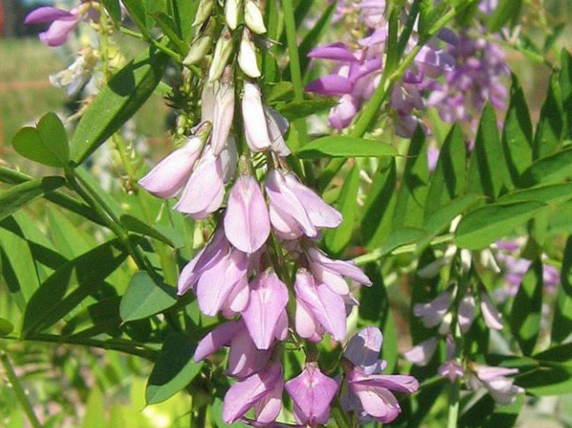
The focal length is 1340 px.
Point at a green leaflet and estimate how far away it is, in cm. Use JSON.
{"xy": [116, 103], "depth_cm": 22.9}
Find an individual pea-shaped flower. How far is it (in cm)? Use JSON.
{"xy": [371, 382], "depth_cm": 21.5}
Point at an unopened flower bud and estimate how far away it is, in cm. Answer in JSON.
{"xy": [223, 114], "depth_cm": 20.0}
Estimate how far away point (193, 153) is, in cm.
20.7
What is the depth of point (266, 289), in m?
0.202
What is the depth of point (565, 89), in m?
0.285
